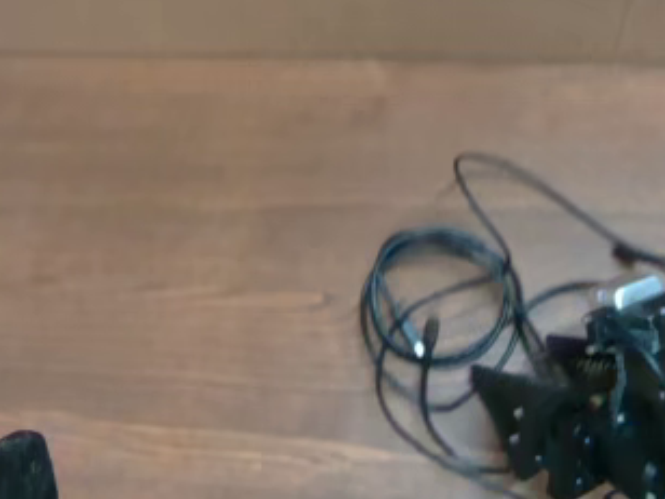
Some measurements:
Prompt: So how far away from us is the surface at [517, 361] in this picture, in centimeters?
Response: 55.7

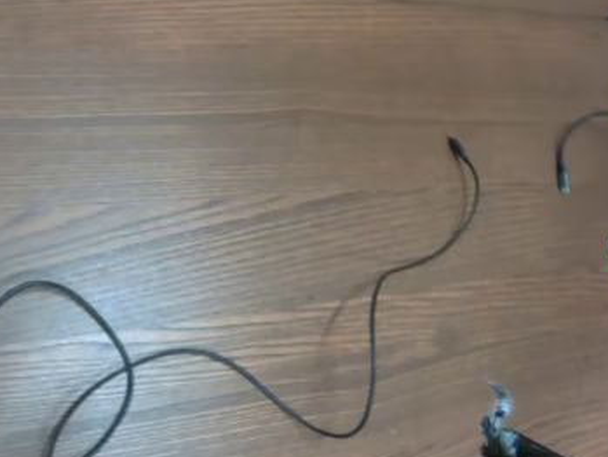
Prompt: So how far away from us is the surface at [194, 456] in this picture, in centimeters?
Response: 49.6

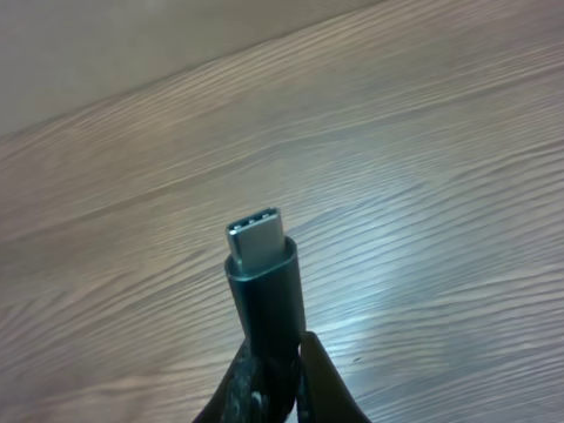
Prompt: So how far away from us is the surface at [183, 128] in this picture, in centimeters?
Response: 51.1

